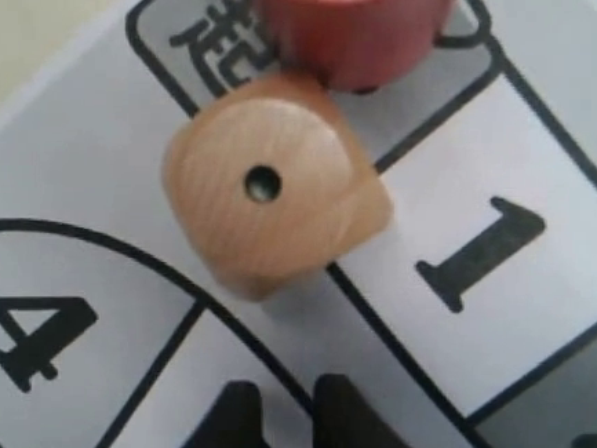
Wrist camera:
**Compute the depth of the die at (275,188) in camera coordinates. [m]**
0.100 metres

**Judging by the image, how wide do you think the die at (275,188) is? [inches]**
1.1 inches

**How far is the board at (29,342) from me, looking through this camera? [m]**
0.138 metres

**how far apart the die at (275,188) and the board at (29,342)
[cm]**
6.8 centimetres

